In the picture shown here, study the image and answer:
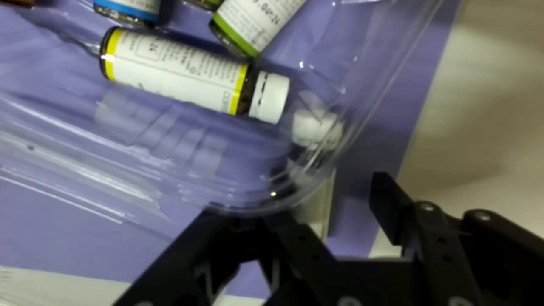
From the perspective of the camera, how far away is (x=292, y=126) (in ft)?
0.514

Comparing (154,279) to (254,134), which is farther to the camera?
(254,134)

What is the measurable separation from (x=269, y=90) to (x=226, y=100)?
0.019 m

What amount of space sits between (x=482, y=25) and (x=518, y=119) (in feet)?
0.180

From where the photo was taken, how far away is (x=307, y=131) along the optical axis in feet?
0.496

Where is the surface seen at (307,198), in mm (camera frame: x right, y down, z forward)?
(15, 20, 140)

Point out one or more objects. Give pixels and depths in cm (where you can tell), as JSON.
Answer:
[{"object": "blue-banded bottle", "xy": [131, 10]}, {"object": "clear container", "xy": [238, 183]}, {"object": "green-banded bottle", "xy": [255, 27], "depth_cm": 12.2}]

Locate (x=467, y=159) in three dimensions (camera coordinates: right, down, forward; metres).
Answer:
(0.107, 0.003, 0.173)

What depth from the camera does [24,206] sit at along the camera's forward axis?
175mm

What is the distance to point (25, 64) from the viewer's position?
148mm

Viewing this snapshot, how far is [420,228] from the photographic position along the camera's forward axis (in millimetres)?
103

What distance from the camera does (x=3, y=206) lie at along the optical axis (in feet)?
0.575

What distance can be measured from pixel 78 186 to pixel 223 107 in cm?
10.0

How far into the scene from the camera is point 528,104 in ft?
0.531

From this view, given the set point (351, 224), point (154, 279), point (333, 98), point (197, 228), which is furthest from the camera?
point (351, 224)

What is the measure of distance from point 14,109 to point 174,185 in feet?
0.282

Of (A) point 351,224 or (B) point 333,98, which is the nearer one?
(B) point 333,98

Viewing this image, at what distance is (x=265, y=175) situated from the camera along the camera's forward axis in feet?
0.550
